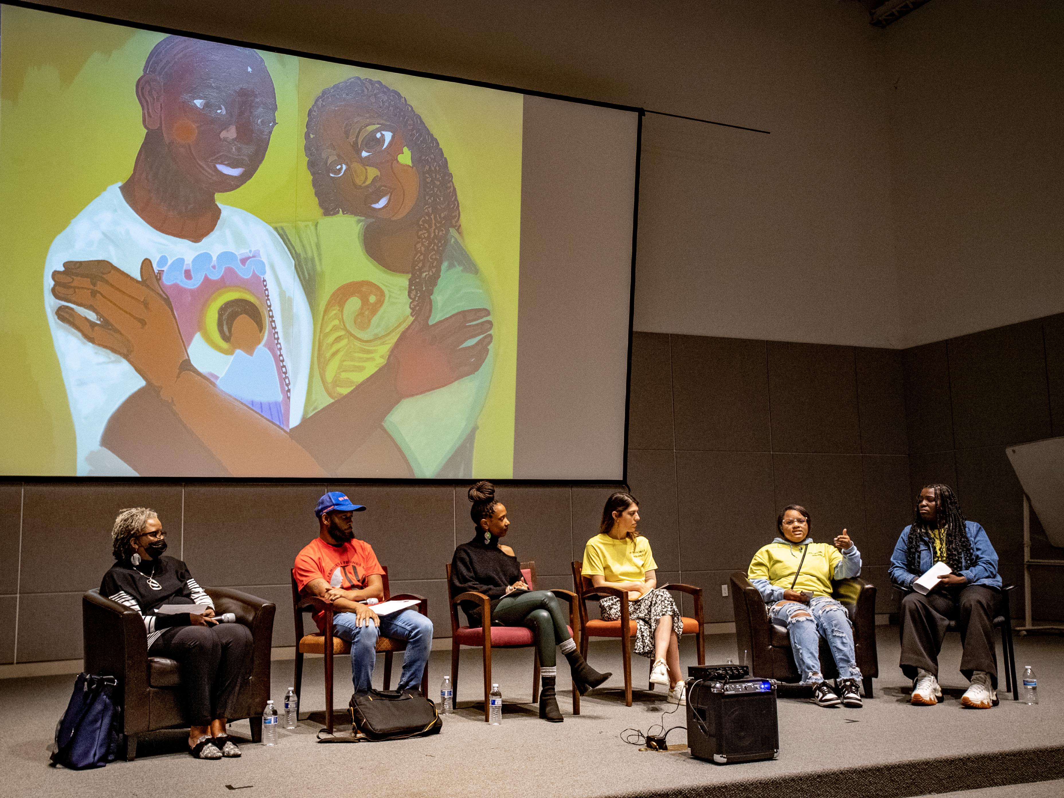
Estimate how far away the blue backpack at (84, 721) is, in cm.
326.2
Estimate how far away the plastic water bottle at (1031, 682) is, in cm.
407.4
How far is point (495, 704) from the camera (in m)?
3.908
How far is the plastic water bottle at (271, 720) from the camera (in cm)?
357.4
